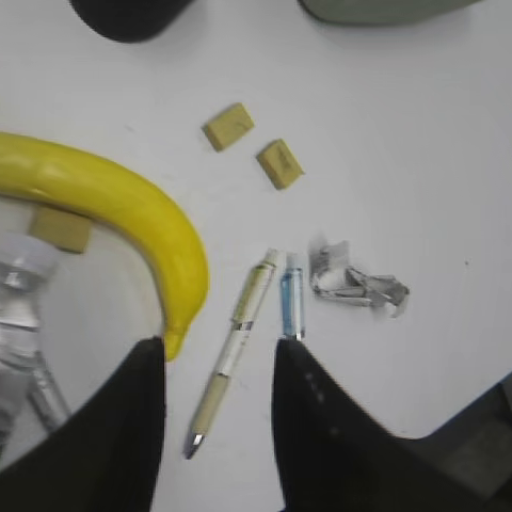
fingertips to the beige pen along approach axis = 20.1 cm
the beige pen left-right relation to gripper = Right
